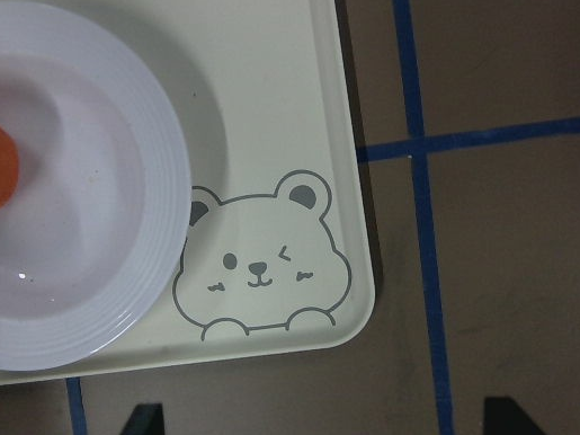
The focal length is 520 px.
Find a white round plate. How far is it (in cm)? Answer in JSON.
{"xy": [29, 286], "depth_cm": 34.6}
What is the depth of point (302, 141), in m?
0.324
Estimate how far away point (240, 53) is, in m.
0.324
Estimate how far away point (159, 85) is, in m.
0.306
